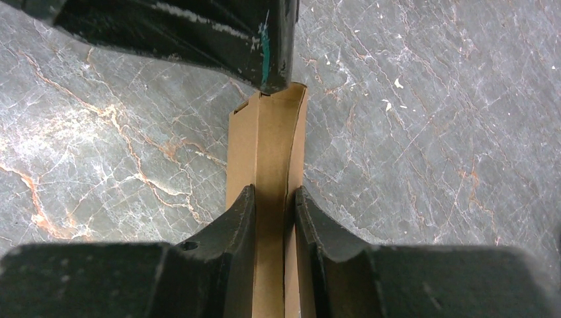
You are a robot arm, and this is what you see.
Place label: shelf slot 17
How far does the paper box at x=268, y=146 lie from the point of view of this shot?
It's roughly 14.3 centimeters from the lens.
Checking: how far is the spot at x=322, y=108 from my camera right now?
Somewhere near 24.8 centimeters.
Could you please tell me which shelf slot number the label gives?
Slot 17
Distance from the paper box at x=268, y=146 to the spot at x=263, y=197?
About 2.6 centimeters apart.
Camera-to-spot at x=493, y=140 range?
I'd estimate 31.3 centimeters.
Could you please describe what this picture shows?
A wrist or gripper camera looks down at a folded piece of brown cardboard between two black gripper fingers, with a grey veined surface below and a black object at the top.
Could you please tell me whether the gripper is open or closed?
Mostly closed, around the cardboard
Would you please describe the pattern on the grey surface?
It has a marble-like pattern with thin white and rusty-brown veins.
